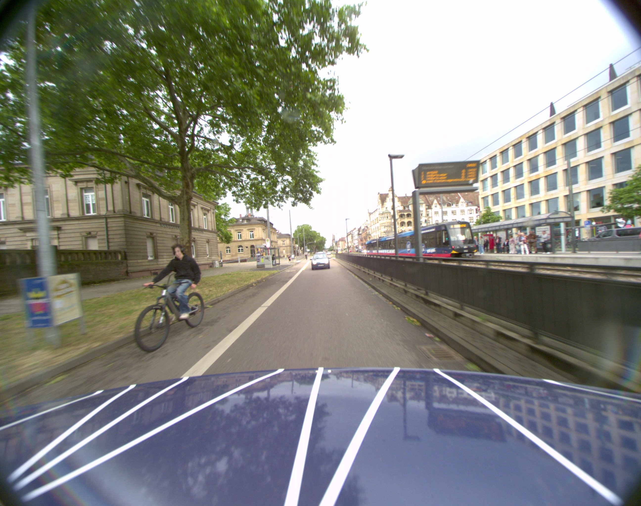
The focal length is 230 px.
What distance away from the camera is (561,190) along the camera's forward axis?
33.0 meters

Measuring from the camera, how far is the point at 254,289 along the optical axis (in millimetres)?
10968

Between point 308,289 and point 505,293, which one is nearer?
point 505,293

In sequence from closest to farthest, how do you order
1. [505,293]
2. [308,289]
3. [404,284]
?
[505,293]
[404,284]
[308,289]

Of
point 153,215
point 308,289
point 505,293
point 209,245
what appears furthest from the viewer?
point 209,245

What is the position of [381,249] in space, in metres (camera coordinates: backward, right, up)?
(-39.44, 10.54, 1.00)

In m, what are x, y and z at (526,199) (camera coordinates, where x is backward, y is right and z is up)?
(-38.90, 35.33, 9.68)

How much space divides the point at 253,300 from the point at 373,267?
233 inches

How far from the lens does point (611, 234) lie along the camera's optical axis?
749 inches

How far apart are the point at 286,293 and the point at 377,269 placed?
4.30m

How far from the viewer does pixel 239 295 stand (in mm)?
9443

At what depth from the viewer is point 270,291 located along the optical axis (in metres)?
10.2

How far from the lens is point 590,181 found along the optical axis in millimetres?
29624

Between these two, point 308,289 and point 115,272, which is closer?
point 308,289

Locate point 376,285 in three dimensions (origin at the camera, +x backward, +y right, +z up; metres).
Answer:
(-9.46, 2.30, -1.27)

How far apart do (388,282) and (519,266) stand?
36.1ft

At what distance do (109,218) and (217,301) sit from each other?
55.9 ft

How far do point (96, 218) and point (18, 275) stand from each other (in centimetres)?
751

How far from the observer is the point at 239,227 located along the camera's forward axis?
60.9 meters

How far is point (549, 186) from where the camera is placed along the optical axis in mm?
35467

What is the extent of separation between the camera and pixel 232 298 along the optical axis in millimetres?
8949

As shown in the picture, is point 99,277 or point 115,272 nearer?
point 99,277

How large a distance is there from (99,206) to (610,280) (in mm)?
30587
